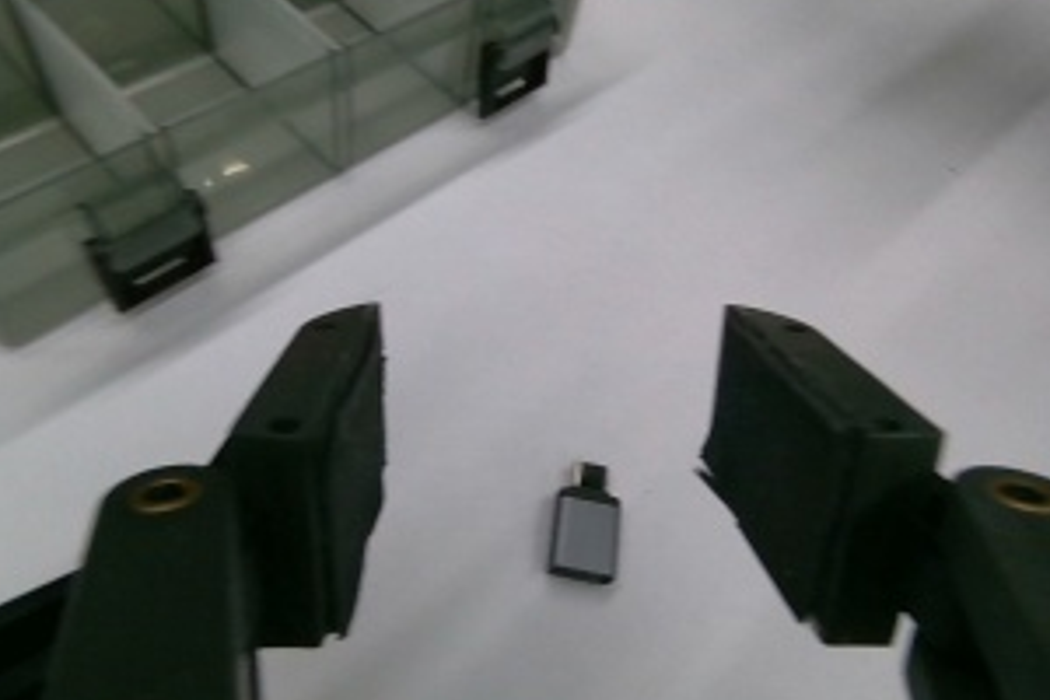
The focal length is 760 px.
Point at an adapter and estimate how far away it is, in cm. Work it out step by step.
Pixel: (586, 526)
Opposite edges: (581, 578), (590, 463)
Apparent span = sqrt((590 - 581)^2 + (578 - 463)^2) = 115 px
Real span ≈ 2.6 cm
Distance = focal length * real span / apparent span = 760 * 2.6 / 115 = 17.2 cm
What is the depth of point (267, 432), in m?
0.073
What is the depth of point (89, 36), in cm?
19.9
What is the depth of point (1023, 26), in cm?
31.5
